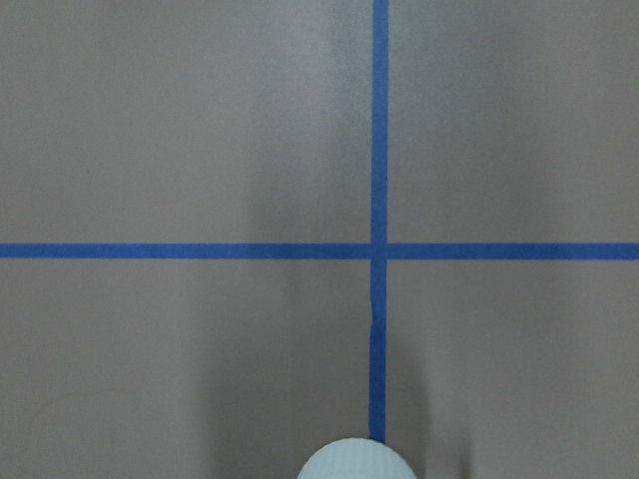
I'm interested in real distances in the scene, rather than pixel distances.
The distance from the point at 32,93 to the point at 177,342 is 20.5 cm.
From the viewpoint of this photo, the point at 122,297 is 30.7 cm away.
The actual distance between the point at 69,116 and the point at 311,165 is close to 17.4 cm.
